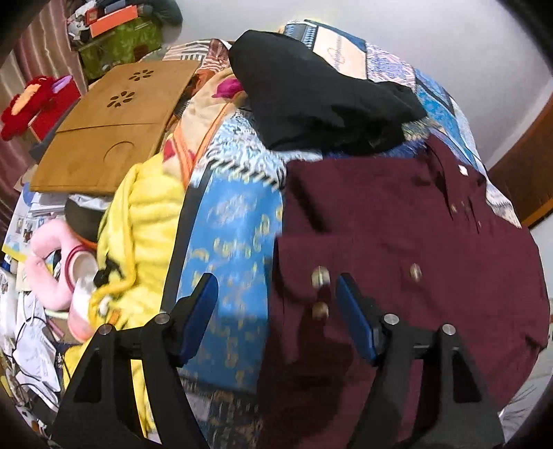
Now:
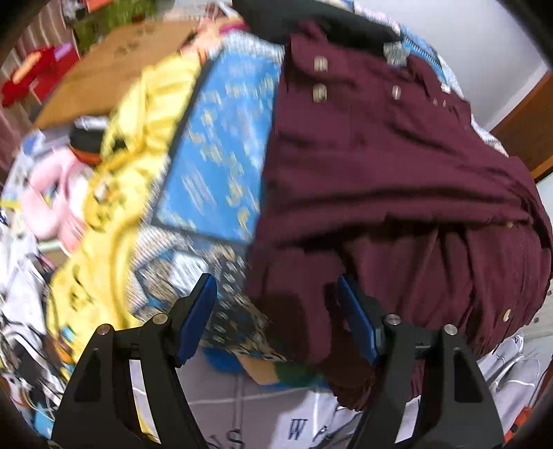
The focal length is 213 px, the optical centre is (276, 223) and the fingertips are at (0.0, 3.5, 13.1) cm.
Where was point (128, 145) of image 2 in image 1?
[122, 270]
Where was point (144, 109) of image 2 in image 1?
[130, 239]
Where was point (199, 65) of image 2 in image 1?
[182, 190]
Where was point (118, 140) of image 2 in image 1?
[110, 261]
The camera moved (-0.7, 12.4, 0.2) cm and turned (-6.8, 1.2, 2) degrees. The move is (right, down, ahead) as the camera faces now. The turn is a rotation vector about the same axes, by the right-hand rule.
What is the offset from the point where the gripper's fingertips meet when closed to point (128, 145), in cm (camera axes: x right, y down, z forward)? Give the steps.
In image 1: (122, 270)
Lens distortion: too large to triangulate
Depth ≈ 18.0 cm
Right of the camera ≈ -16.2 cm
Down from the camera ≈ -8.6 cm
From the fingertips = (right, down, depth) − fingertips = (-16.2, -8.6, 18.0) − (0.0, 3.5, 13.1) = (-16.2, -12.1, 4.9) cm
Between the fingers? no
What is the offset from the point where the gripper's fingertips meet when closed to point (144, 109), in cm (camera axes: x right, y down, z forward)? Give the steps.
In image 1: (130, 239)
Lens distortion: too large to triangulate
Depth ≈ 17.1 cm
Right of the camera ≈ -14.2 cm
Down from the camera ≈ -12.3 cm
From the fingertips = (right, down, depth) − fingertips = (-14.2, -12.3, 17.1) − (0.0, 3.5, 13.1) = (-14.2, -15.8, 4.0) cm
Between the fingers? no
